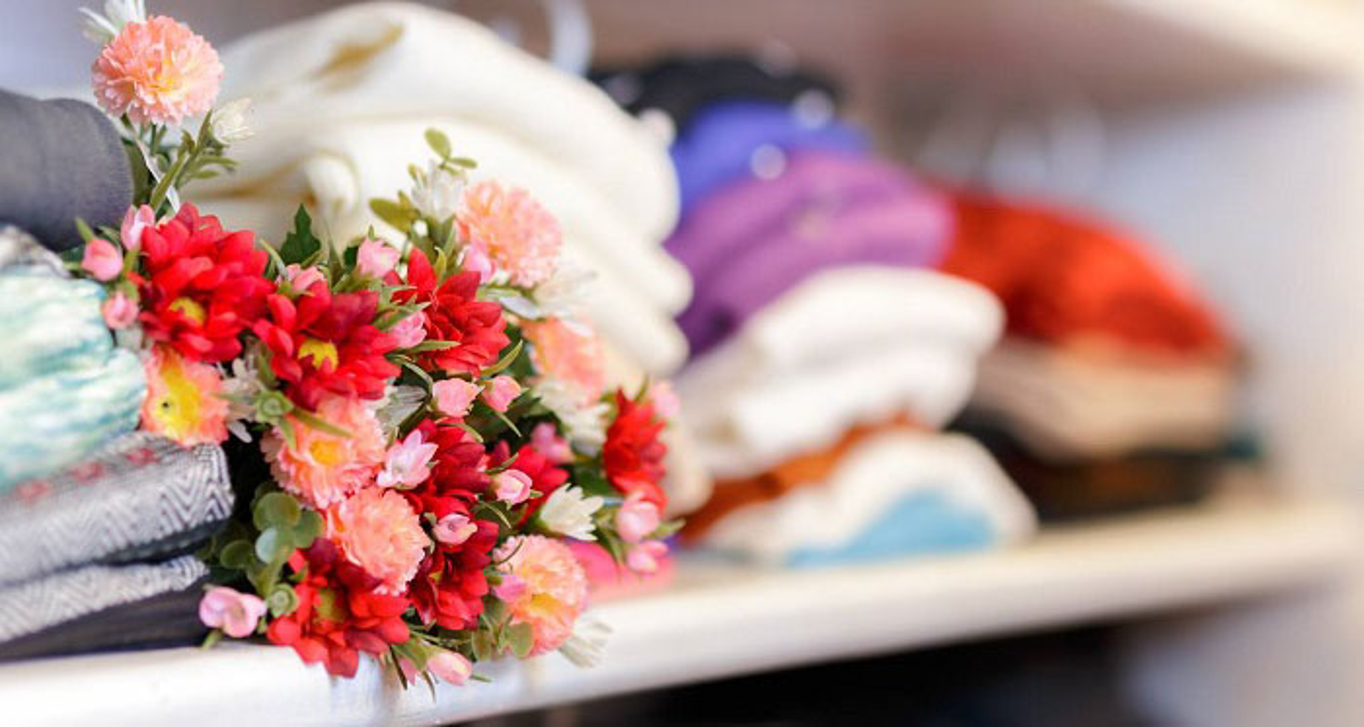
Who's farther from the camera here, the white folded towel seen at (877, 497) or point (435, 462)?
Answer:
white folded towel seen at (877, 497)
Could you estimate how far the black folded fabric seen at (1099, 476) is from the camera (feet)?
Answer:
6.2
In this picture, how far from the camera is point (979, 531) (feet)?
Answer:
5.5
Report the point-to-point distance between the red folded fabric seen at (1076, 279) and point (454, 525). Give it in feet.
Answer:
2.8
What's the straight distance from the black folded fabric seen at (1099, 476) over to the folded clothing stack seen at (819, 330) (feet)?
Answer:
1.4
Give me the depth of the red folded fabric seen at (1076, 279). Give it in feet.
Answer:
6.1
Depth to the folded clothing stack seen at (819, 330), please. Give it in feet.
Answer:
5.2
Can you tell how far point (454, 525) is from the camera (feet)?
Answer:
3.7
